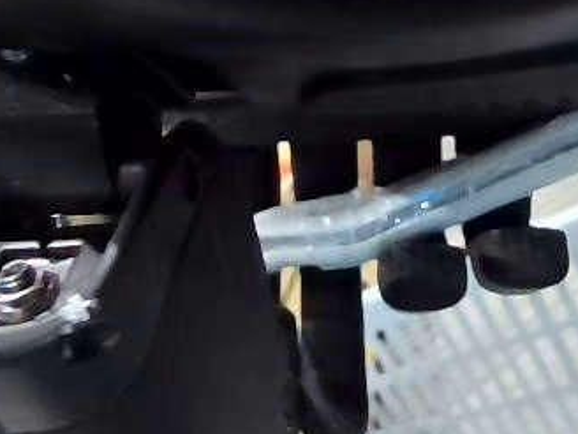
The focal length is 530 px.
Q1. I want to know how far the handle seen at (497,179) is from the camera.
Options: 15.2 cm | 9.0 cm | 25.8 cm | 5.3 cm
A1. 9.0 cm

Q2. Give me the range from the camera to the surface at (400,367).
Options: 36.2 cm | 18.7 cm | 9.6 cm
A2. 36.2 cm

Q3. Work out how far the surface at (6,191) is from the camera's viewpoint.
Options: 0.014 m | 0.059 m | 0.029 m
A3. 0.059 m

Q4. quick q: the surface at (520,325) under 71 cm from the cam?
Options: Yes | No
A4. Yes

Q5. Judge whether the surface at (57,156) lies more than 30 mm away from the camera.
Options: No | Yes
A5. Yes

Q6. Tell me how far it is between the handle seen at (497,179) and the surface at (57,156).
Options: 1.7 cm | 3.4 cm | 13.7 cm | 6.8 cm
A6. 6.8 cm

